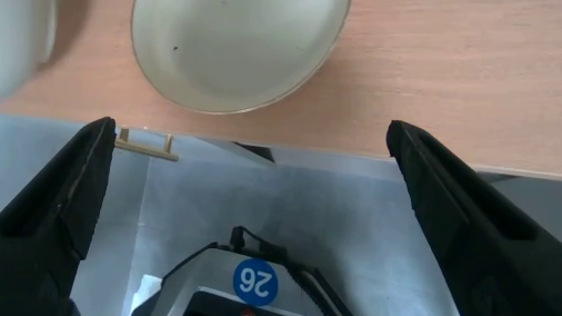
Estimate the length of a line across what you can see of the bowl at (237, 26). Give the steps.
True size ≈ 14.3 cm
Edges: (132, 26), (342, 26)
Size in the image = 342 − 132 = 210 px
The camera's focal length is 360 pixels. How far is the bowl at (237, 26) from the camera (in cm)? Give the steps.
Distance = focal length × true size / size in the image = 360 × 14.3 / 210 = 24.5 cm
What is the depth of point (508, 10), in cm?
21.0
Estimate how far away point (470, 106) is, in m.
0.20
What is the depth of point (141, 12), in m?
0.26
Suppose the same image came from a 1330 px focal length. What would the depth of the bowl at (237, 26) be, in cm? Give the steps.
Distance = focal length × true size / size in the image = 1330 × 14.3 / 210 = 90.6 cm
